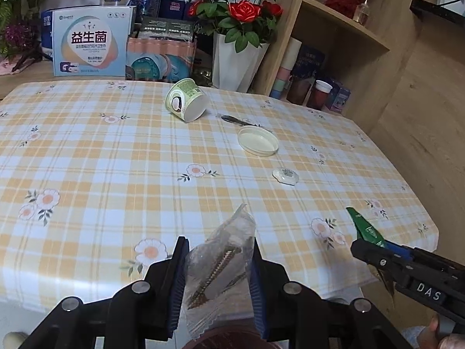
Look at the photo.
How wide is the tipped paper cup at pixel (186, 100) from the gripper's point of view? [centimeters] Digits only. 7.7
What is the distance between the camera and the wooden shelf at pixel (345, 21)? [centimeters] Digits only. 52.8
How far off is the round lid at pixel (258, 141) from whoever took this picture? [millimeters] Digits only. 500
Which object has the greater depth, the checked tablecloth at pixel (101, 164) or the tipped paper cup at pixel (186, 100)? tipped paper cup
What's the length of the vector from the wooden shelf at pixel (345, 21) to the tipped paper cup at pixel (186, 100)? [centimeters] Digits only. 57.2
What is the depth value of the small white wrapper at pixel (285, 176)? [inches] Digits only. 16.4
